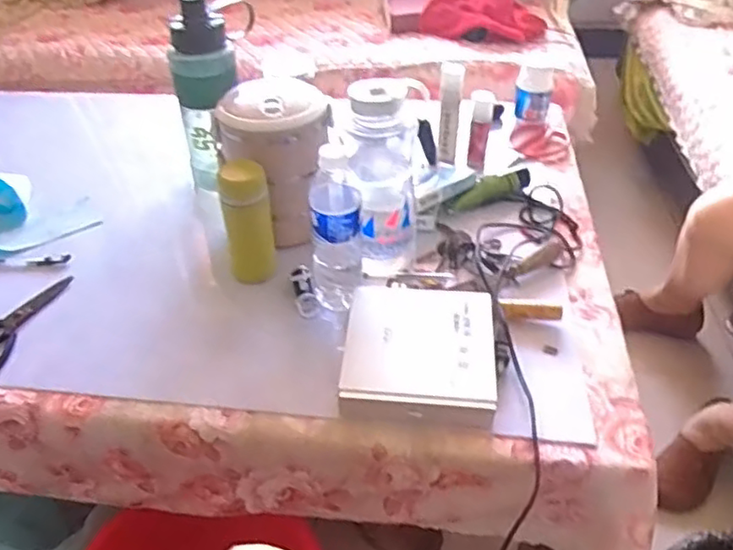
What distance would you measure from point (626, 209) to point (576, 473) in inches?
56.71

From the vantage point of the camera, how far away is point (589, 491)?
2.187 ft

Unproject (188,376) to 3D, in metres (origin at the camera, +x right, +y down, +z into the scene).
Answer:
(-0.211, 0.120, 0.753)

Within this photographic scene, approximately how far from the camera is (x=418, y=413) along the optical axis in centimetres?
66.9

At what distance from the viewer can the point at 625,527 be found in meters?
0.69

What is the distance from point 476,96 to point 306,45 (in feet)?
2.45

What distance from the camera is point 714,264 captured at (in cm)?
110.2

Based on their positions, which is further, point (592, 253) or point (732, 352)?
point (732, 352)

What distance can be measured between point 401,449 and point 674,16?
1.53m

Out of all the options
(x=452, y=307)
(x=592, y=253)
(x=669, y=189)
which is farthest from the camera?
(x=669, y=189)

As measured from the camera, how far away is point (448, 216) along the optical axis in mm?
955

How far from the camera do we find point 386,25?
1.70 meters

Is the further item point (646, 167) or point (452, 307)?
point (646, 167)

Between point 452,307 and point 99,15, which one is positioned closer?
point 452,307

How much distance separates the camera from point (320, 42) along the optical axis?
161.6 cm

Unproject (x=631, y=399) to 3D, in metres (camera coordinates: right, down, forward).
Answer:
(0.284, 0.134, 0.705)

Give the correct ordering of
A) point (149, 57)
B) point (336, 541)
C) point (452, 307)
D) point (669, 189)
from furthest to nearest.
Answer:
point (669, 189) > point (149, 57) > point (336, 541) > point (452, 307)

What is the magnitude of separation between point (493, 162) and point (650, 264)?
1026 millimetres

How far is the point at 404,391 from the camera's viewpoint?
0.67 metres

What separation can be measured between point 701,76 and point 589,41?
1198mm

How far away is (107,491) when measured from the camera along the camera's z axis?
0.78m

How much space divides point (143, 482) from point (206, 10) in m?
0.63

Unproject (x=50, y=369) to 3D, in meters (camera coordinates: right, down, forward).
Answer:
(-0.406, 0.121, 0.804)
